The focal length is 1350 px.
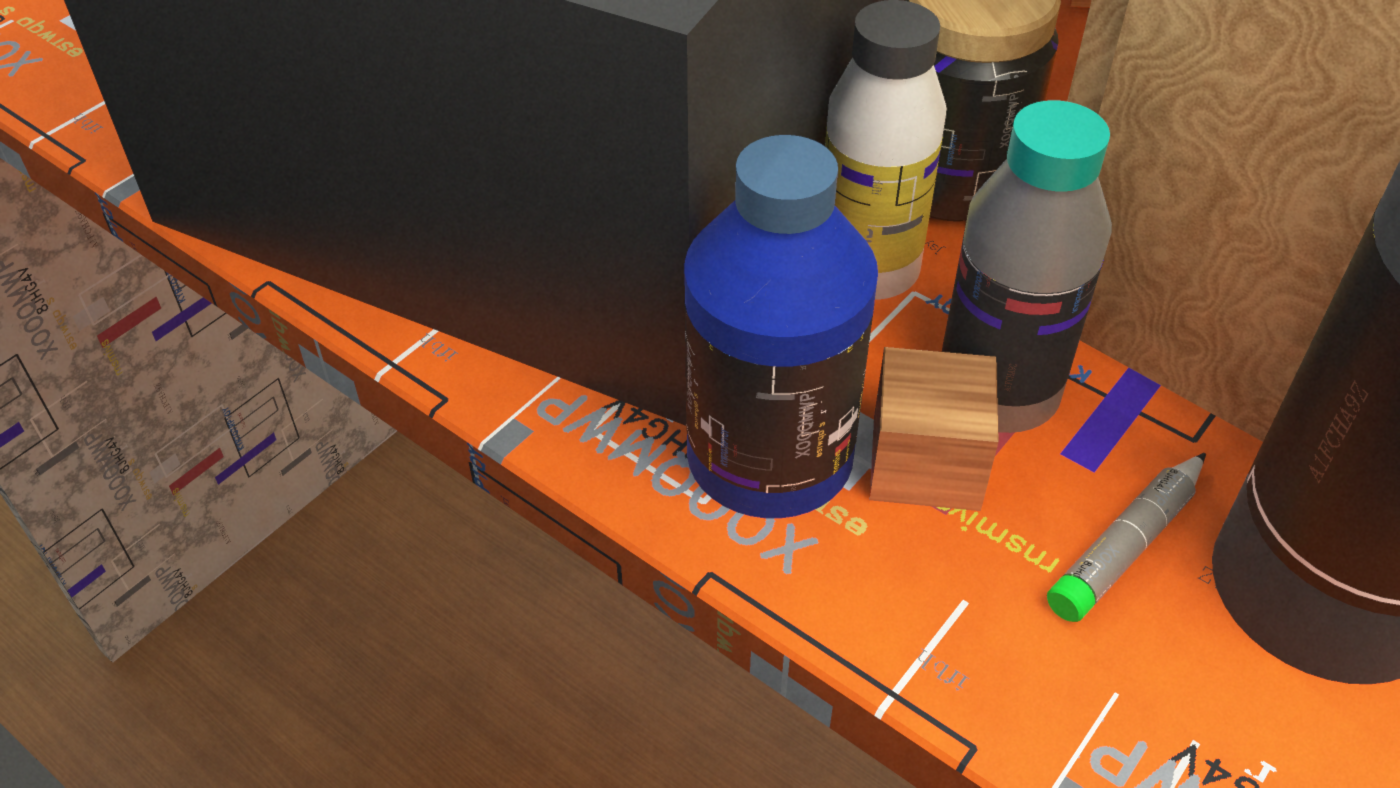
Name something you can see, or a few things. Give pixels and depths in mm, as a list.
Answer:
- cube (934, 429): 454 mm

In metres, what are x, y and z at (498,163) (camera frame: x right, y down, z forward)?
(-0.067, -0.077, 0.453)

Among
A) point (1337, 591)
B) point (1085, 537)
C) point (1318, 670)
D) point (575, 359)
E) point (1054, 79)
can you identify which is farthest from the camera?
point (1054, 79)

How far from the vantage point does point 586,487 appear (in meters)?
0.487

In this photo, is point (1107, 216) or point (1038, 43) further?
point (1038, 43)

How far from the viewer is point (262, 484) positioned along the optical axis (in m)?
1.457

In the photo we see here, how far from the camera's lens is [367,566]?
4.853ft

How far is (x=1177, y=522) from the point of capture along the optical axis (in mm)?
476

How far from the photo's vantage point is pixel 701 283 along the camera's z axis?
41.8cm

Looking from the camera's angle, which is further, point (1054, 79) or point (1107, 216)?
point (1054, 79)

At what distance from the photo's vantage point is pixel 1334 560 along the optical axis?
39.9cm

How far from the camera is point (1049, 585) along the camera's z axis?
1.506 ft

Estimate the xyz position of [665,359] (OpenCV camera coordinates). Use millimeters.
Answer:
(-12, -12, 484)

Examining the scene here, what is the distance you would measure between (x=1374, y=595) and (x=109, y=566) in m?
1.219

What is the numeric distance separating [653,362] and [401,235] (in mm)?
108

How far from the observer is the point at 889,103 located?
485 millimetres

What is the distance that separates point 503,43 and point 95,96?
1.065ft

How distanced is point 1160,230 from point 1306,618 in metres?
0.142
